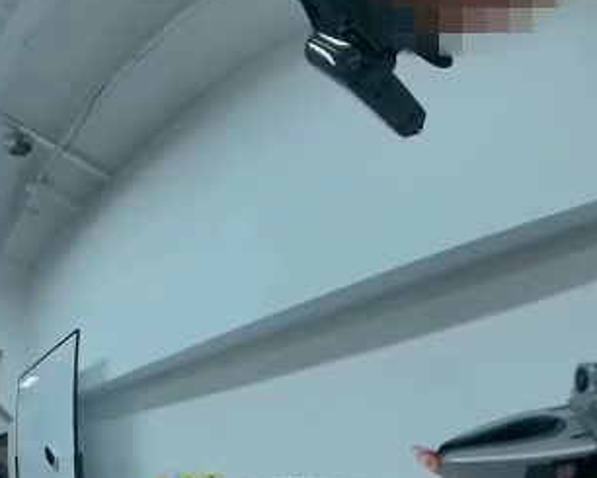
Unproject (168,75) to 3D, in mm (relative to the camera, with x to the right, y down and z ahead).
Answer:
(-749, -1021, 1700)

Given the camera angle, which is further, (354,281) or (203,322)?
(203,322)

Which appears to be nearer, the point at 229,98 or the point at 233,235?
the point at 233,235

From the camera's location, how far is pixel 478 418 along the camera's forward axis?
23.01 inches

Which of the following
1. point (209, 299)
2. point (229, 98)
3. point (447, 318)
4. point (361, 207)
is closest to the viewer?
point (447, 318)

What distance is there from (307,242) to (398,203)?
290 millimetres

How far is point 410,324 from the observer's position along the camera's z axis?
790mm

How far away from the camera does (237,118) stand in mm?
1489

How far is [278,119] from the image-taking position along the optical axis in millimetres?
1309

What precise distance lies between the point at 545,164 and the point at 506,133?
153 mm

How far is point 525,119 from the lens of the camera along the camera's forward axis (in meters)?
0.79

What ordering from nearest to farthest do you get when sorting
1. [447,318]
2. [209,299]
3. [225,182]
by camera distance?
[447,318]
[209,299]
[225,182]

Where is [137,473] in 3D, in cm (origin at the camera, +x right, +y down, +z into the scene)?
(-79.8, 106.9, 99.4)

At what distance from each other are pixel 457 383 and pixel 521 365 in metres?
0.18

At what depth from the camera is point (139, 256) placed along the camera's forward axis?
138.6 centimetres

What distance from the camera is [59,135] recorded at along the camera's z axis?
176.4 centimetres

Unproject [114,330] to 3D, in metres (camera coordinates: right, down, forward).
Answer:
(-0.908, 0.400, 1.246)

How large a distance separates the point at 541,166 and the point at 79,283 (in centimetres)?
236.7

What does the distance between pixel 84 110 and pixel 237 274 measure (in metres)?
1.56

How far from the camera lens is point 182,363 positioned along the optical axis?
1.09 m

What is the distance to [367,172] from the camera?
3.098 ft

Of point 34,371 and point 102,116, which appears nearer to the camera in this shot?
point 34,371

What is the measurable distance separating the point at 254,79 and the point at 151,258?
1092mm
